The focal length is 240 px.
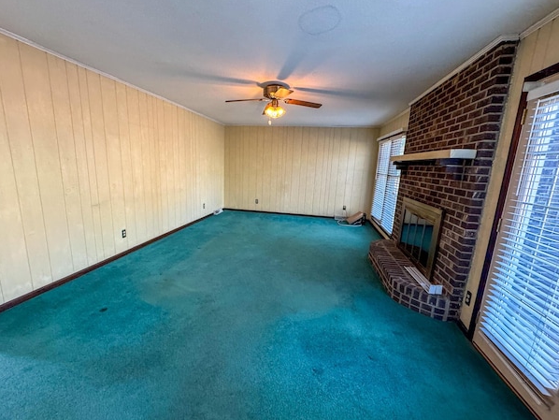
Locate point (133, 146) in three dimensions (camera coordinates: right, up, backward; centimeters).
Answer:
(-205, 89, -335)

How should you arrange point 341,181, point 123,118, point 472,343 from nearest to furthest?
point 472,343 < point 123,118 < point 341,181

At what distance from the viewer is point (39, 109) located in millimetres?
2200

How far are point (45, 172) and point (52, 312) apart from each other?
1.31 metres

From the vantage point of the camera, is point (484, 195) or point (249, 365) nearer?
point (249, 365)

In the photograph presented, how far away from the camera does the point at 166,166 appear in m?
4.11

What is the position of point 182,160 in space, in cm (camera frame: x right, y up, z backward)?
(-184, 94, -456)

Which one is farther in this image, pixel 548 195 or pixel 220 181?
pixel 220 181

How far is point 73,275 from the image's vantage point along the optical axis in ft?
8.66

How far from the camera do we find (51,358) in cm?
160

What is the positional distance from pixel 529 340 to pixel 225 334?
200 centimetres

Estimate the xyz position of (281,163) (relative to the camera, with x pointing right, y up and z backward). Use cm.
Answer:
(5, 120, -620)

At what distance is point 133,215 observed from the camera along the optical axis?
11.4 ft

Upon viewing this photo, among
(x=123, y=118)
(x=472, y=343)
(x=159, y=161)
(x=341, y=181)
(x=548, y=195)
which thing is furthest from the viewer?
(x=341, y=181)

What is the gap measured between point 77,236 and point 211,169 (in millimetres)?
3436

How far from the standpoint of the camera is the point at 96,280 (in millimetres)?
2644

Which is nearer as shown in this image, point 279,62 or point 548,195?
point 548,195

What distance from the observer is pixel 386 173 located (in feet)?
16.3

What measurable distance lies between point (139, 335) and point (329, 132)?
5.45 m

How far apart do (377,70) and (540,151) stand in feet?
5.02

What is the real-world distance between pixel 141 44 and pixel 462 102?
2.88 m

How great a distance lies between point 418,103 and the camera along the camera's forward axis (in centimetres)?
335

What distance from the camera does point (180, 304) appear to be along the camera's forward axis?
2.28 m
